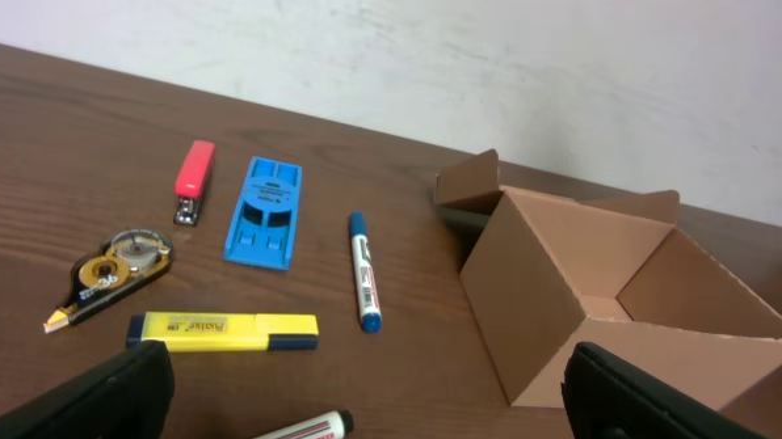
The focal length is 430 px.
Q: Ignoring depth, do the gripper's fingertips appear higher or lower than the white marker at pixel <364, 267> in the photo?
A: lower
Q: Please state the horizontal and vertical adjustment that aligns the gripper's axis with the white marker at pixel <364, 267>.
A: left 1 mm, down 123 mm
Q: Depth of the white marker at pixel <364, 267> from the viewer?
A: 354 mm
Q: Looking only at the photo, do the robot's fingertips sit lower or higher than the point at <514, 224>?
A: lower
